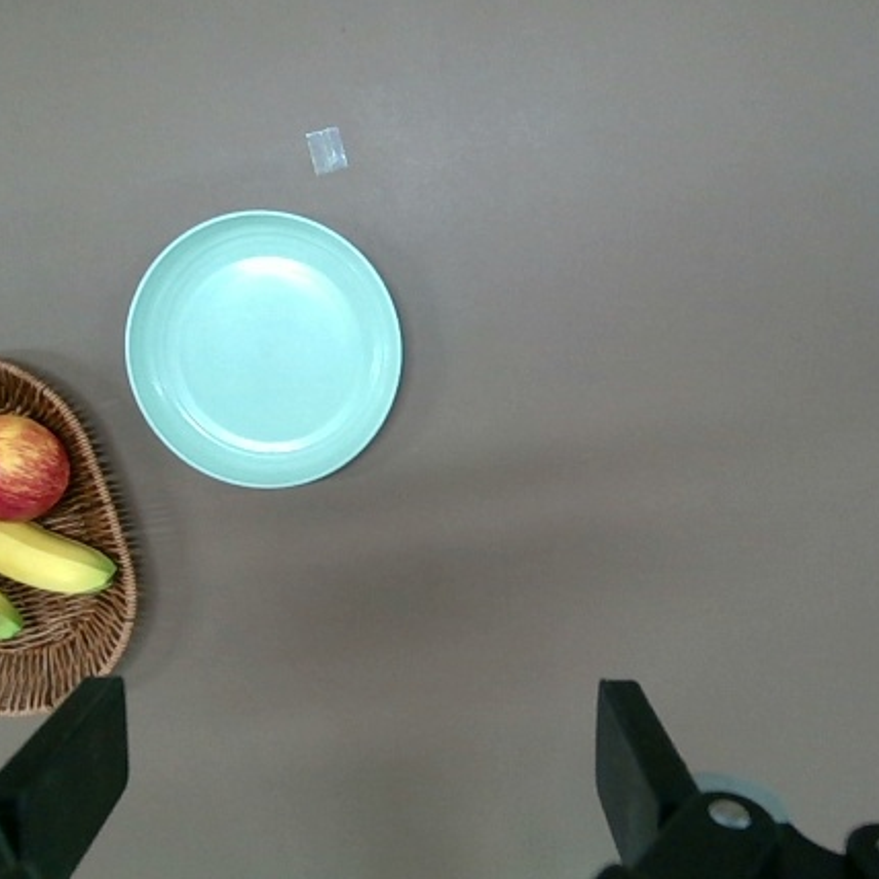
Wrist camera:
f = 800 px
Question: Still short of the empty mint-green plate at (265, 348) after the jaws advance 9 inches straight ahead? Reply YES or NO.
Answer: YES

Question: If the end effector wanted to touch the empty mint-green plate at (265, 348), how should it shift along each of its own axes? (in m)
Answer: 0.100 meters left / 0.059 meters up / 0.426 meters forward

